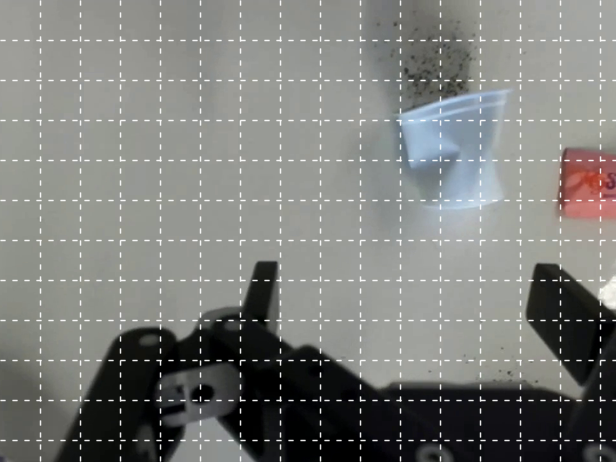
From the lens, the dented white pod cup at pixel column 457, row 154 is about 9 inches away.
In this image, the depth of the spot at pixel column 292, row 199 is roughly 9 inches.
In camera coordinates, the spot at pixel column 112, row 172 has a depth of 9 inches.
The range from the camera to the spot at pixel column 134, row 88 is 9 inches.
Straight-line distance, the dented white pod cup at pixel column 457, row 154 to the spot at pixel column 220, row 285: 5 inches.
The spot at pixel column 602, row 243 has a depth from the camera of 9 inches.
